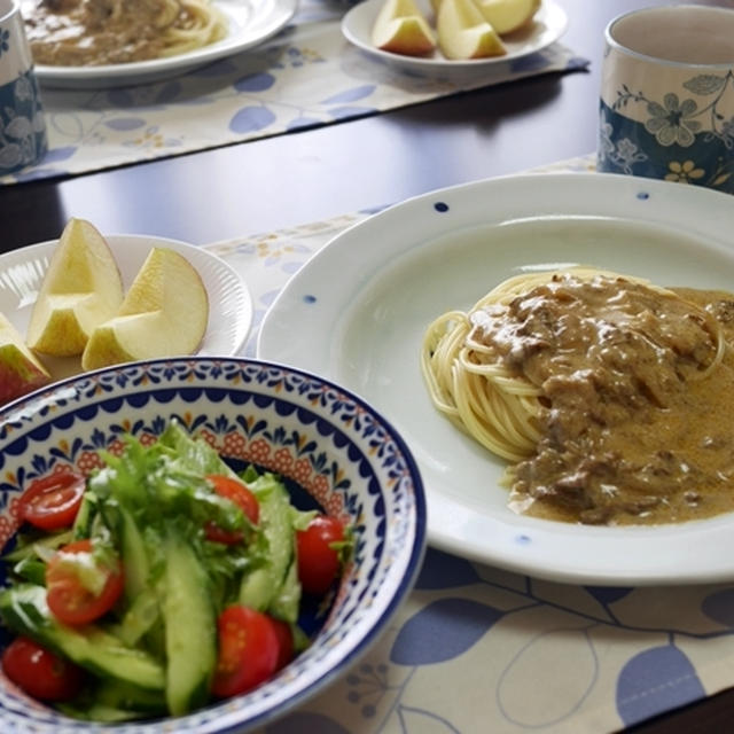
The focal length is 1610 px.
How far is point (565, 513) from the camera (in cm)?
61.8
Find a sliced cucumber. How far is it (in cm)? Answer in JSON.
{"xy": [188, 627], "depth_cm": 49.6}
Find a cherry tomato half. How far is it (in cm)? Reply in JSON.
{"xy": [244, 650], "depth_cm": 49.5}
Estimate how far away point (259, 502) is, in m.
0.547
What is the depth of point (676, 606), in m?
0.573
